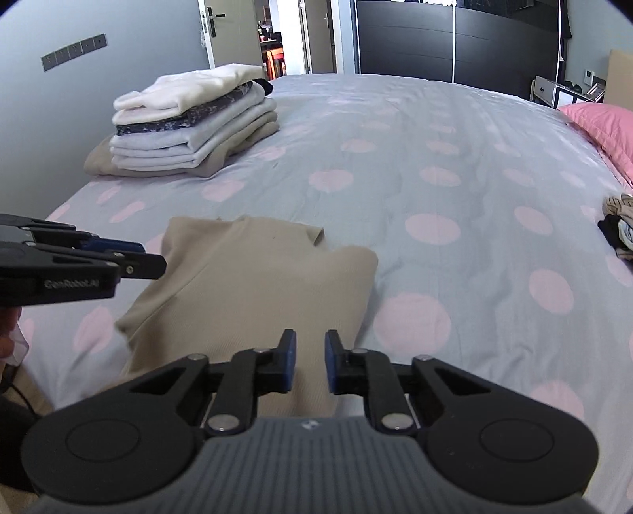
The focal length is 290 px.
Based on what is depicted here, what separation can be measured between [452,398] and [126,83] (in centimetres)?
196.8

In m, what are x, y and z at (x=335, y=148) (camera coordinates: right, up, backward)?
(0.047, 0.226, -0.540)

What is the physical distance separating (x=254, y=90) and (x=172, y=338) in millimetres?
601

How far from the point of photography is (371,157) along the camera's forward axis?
0.51 meters

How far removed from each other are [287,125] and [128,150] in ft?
1.27

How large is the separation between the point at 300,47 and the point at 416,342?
387.2cm

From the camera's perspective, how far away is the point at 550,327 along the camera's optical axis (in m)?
0.23

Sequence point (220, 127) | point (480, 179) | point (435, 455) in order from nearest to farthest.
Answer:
point (435, 455), point (480, 179), point (220, 127)

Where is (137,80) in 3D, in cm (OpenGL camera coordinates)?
(-105.0, 112.5, -129.6)

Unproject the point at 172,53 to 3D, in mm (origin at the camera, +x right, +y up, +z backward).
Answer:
(-917, 1405, -1419)

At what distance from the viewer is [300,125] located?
672mm

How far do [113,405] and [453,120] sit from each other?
0.88 metres

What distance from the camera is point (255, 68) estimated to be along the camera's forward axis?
0.55m

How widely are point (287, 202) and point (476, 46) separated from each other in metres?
2.34

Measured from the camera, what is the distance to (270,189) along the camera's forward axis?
0.44 meters

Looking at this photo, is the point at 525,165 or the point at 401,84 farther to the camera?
the point at 401,84

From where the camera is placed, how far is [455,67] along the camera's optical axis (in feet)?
5.68

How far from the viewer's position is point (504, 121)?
2.342 ft

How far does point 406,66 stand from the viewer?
74.74 inches

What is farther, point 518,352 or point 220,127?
point 220,127

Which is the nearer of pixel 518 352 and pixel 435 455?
pixel 435 455

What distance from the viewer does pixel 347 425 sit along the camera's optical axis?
0.06 m

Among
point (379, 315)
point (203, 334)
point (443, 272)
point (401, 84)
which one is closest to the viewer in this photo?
point (203, 334)
